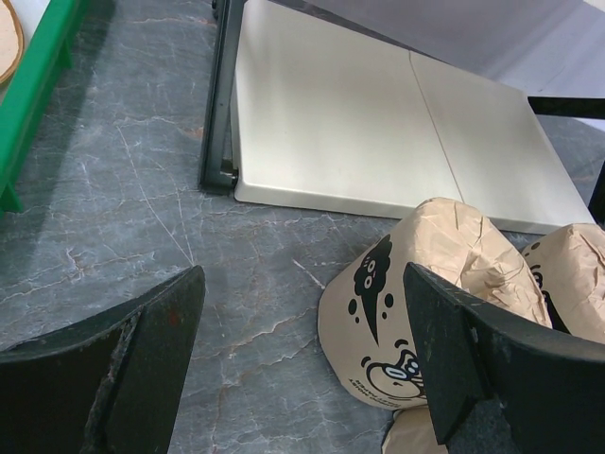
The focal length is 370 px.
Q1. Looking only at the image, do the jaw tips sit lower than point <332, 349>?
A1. no

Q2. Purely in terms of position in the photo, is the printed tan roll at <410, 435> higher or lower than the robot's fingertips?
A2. lower

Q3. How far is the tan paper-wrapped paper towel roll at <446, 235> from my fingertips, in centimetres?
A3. around 10.3 cm

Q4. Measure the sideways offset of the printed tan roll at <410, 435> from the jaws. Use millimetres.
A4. right 68 mm

